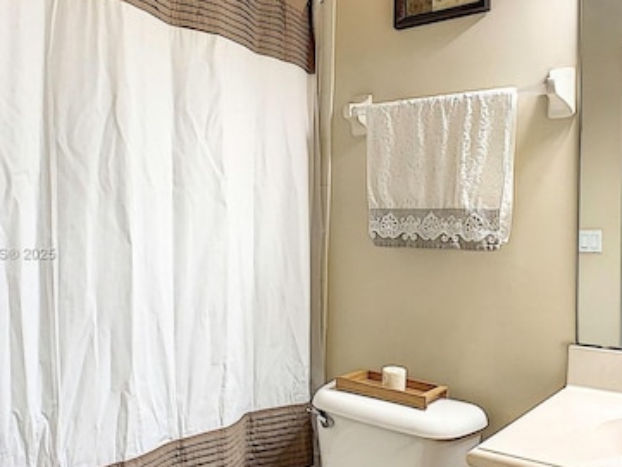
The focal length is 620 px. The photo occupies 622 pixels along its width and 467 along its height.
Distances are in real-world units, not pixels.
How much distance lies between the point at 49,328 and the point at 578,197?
1.26 metres

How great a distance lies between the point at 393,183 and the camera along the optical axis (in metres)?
1.74

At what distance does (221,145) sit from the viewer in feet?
5.51

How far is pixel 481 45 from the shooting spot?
1.67 metres

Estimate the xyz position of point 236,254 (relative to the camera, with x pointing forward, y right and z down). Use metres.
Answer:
(1.74, -0.20, 0.06)

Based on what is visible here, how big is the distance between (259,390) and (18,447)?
2.23 ft

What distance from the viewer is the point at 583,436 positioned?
43.9 inches

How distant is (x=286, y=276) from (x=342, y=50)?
742 millimetres

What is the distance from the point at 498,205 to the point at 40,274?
107 centimetres

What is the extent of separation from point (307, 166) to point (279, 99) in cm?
22

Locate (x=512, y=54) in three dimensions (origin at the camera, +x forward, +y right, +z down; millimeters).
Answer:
(1613, 542, -480)

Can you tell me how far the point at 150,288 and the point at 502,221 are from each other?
882mm

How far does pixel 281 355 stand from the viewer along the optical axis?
1.87 m

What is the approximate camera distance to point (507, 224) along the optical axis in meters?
1.54

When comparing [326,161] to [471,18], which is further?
[326,161]

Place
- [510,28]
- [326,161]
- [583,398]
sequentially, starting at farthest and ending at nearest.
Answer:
[326,161], [510,28], [583,398]

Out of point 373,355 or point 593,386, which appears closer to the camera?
point 593,386

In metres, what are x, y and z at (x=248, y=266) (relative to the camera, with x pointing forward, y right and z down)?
(1.78, -0.17, 0.09)

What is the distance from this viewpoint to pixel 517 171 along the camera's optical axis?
1588mm

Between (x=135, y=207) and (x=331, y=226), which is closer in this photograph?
(x=135, y=207)

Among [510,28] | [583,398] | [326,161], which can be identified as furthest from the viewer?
[326,161]

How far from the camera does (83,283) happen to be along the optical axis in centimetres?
139

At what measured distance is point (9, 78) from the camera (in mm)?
1278
